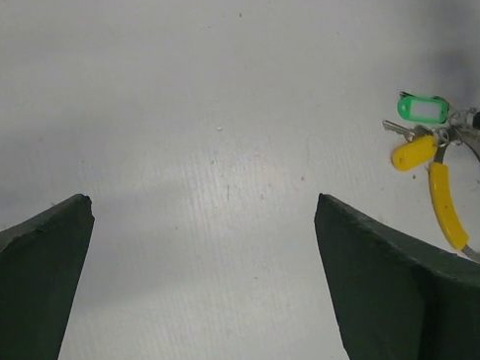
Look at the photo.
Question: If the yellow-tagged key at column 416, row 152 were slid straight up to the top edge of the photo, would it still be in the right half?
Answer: yes

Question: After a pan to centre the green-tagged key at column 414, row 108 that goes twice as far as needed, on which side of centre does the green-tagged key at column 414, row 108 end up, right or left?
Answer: left

